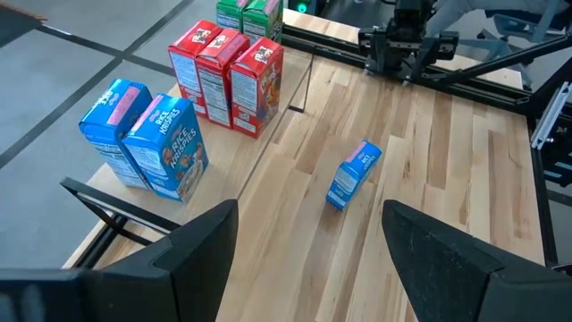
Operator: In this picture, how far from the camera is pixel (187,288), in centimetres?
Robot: around 6 cm
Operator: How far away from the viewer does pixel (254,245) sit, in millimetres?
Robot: around 506 mm
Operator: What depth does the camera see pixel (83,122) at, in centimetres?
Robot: around 29 cm
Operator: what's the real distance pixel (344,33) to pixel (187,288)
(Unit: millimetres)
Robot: around 919 mm
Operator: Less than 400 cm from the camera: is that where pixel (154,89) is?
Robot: yes
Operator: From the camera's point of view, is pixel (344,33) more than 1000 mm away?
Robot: no
